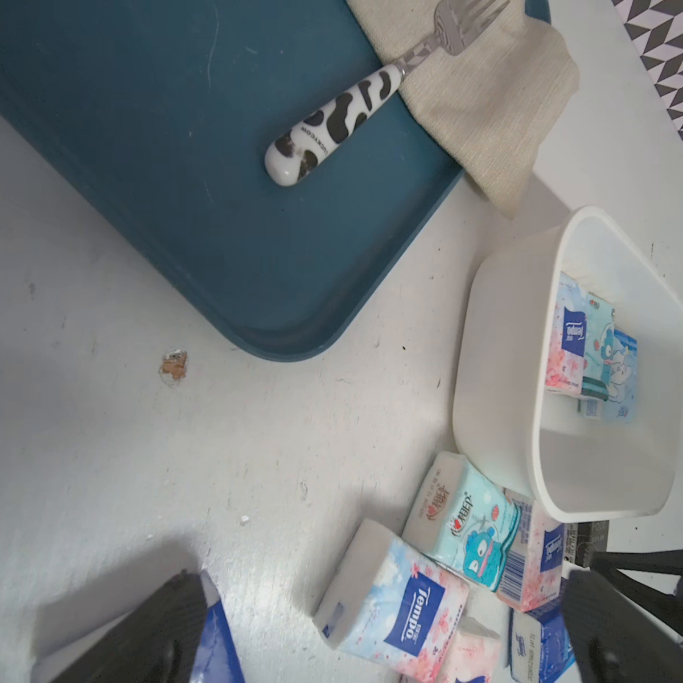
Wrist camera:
- If the goal is to get the beige cloth near (486, 98) farther from the photo's vertical midline, should I tap its left or right side?
= left
- The beige cloth near (486, 98) never gets reached by a sideways scan starting at the image centre if the scan goes which way, right or left?
= left
- Someone sees this photo directly on a screen. Which half, left or right, should they look at to find the white storage box near (509, 444)?
= right
